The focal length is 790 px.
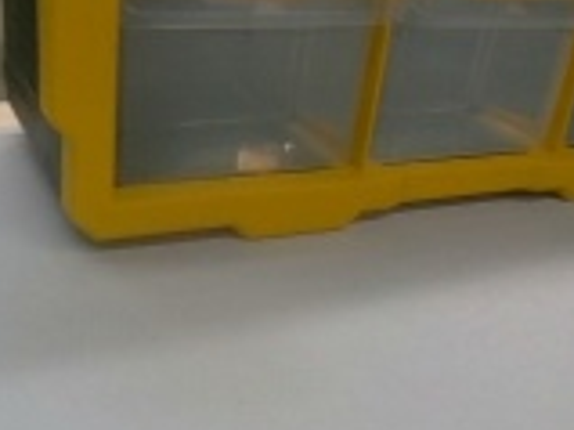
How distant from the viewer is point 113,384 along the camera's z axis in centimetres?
24.4

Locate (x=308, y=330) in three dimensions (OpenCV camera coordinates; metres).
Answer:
(0.007, 0.042, 0.286)

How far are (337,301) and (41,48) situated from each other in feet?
0.48

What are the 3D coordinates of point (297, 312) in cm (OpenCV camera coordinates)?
(0.4, 3.7, 29.6)

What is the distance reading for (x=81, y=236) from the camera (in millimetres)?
324

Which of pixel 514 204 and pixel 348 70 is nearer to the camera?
pixel 348 70

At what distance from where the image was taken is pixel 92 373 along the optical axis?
0.808 feet

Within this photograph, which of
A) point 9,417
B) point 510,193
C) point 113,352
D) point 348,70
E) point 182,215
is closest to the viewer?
point 9,417

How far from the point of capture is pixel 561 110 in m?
0.41

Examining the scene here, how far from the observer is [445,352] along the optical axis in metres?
0.29

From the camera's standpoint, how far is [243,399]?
0.807 ft

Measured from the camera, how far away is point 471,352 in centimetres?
28.8

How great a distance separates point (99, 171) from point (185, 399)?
0.10 metres

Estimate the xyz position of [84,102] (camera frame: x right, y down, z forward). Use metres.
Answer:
(-0.074, -0.041, 0.282)

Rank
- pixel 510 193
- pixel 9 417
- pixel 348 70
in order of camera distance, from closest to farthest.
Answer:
pixel 9 417 → pixel 348 70 → pixel 510 193

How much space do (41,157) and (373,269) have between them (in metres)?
0.16

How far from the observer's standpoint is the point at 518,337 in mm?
301

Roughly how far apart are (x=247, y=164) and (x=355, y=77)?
0.199 ft

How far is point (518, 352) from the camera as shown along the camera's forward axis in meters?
0.29

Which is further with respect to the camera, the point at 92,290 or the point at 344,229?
the point at 344,229

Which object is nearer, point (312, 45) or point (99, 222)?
point (99, 222)

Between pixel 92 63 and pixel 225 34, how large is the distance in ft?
0.19

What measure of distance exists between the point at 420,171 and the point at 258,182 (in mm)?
86
